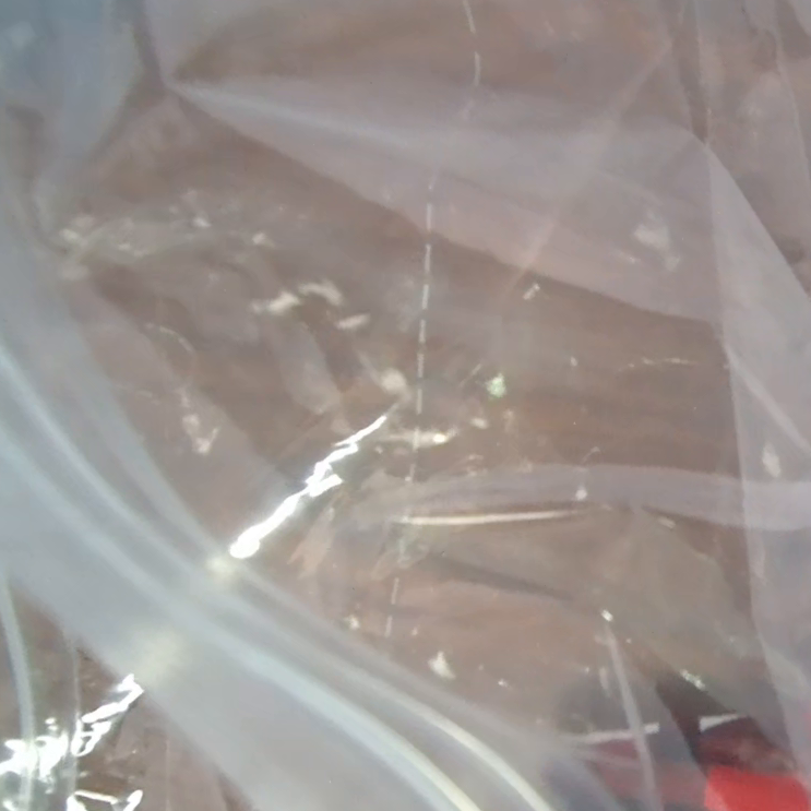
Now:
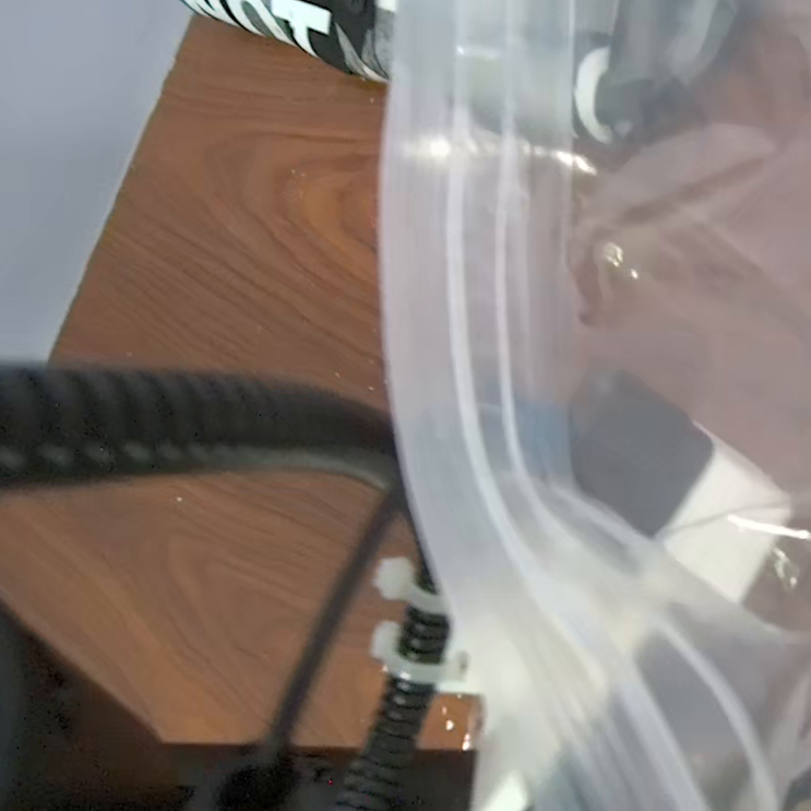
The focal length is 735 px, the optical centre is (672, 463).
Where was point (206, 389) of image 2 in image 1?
moved
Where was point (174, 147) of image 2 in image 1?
out of view
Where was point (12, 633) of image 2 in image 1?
moved
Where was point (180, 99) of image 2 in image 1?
out of view
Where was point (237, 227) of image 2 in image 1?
out of view
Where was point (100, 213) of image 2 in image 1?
out of view
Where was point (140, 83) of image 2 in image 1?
out of view
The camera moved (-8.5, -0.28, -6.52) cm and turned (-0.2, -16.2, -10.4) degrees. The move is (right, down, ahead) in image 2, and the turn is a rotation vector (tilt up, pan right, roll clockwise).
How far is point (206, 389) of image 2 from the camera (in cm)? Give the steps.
Match in image 1: it moved, so can't triangulate
Estimated depth ~ 7.0 cm
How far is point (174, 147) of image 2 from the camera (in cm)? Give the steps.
Match in image 1: out of view, so can't triangulate
Estimated depth ~ 44.1 cm
